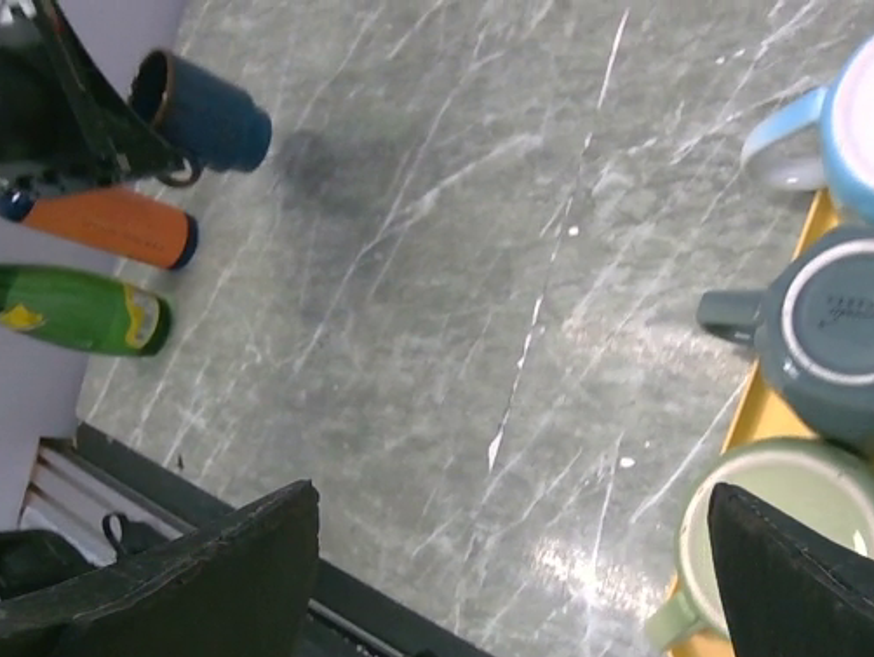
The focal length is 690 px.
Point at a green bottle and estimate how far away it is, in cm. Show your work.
Position in the image: (73, 309)
Edge pixels: (58, 344), (75, 271)
Size in the image = sqrt((75 - 58)^2 + (344 - 271)^2) = 75 px
Actual size: about 6.1 cm
Depth = focal length * actual size / size in the image = 690 * 6.1 / 75 = 56.1 cm
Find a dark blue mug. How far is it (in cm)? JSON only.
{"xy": [204, 114], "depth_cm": 46.6}
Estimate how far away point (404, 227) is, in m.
0.480
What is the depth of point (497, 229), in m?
0.439
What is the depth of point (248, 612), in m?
0.112
